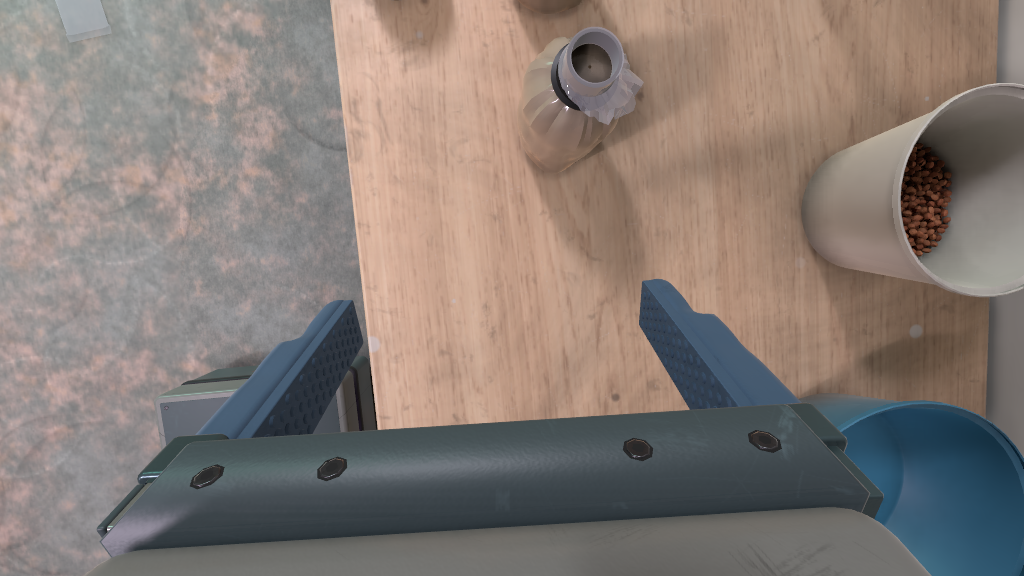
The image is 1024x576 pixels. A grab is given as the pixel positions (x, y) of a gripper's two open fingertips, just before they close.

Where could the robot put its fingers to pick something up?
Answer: [[515, 60], [647, 101]]

